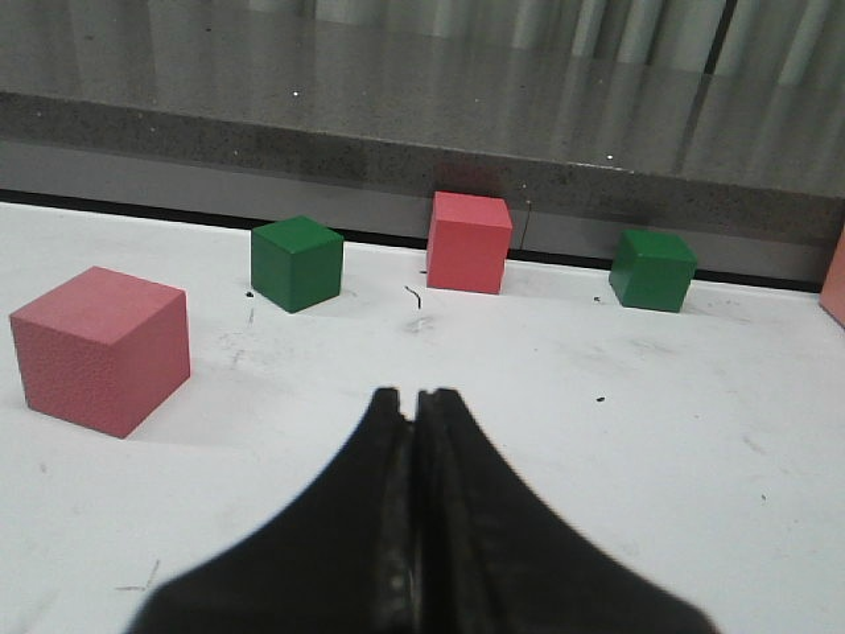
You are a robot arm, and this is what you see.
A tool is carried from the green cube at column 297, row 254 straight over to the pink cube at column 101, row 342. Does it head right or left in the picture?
left
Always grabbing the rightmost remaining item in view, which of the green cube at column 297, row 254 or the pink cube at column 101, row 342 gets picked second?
the pink cube
